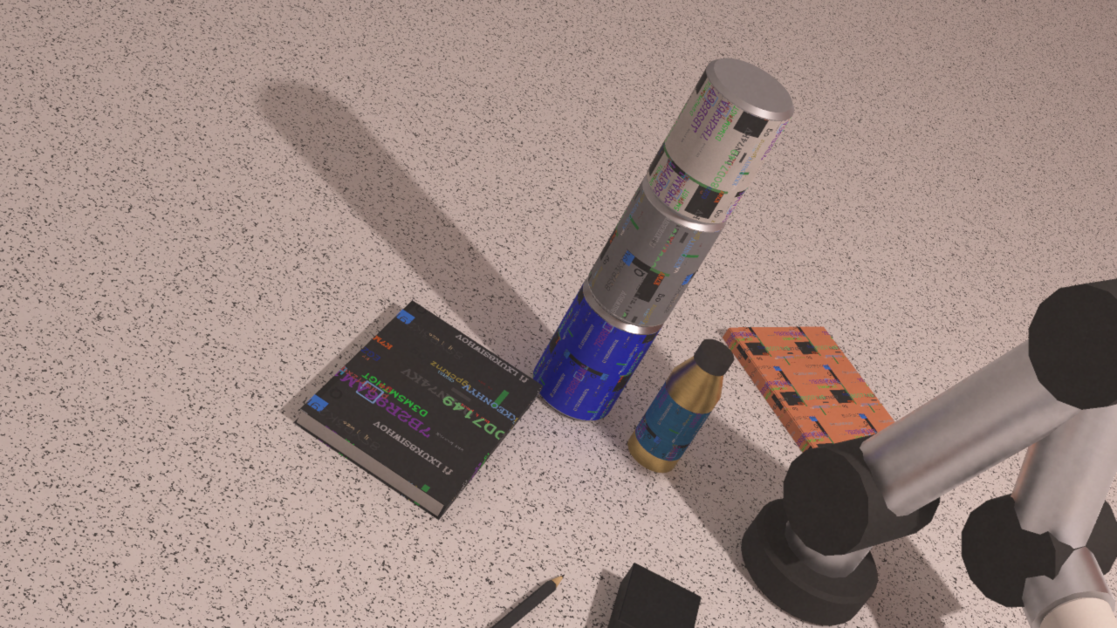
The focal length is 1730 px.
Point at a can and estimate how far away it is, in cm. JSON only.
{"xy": [719, 141], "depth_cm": 128.3}
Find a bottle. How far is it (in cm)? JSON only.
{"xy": [681, 407], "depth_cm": 140.5}
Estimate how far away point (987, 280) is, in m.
1.970
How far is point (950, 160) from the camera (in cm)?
217.4
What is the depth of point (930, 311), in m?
1.857
